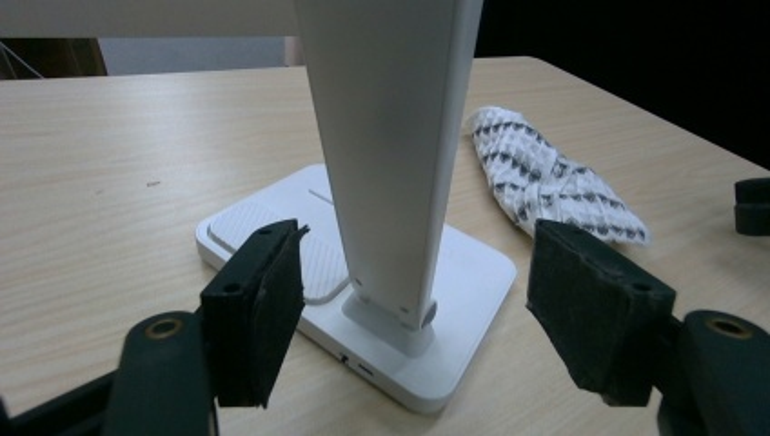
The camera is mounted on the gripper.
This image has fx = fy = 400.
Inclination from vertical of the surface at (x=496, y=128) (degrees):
38
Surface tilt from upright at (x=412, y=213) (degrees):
12
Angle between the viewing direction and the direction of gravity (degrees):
50
